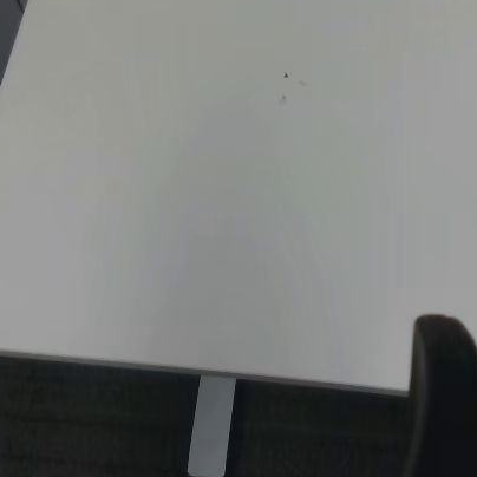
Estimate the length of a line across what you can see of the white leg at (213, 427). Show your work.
Actual span: about 6.2 cm
Endpoints: (193, 425), (230, 429)
Span in the image = sqrt((230 - 193)^2 + (429 - 425)^2) = 37 px
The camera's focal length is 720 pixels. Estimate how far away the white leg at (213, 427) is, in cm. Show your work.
Depth = focal length * actual span / span in the image = 720 * 6.2 / 37 = 120.6 cm
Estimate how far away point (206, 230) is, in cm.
51.0
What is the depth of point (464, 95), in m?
0.56
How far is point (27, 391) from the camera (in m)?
1.28
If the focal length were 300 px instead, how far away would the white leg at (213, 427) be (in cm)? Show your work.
Depth = focal length * actual span / span in the image = 300 * 6.2 / 37 = 50.3 cm
